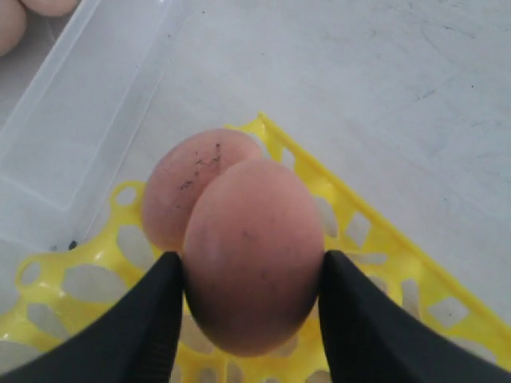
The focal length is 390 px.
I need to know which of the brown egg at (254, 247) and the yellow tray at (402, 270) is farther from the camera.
the yellow tray
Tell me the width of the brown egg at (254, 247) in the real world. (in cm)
3.9 cm
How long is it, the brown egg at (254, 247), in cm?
5.6 cm
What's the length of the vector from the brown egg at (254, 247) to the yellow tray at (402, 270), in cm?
9.4 cm
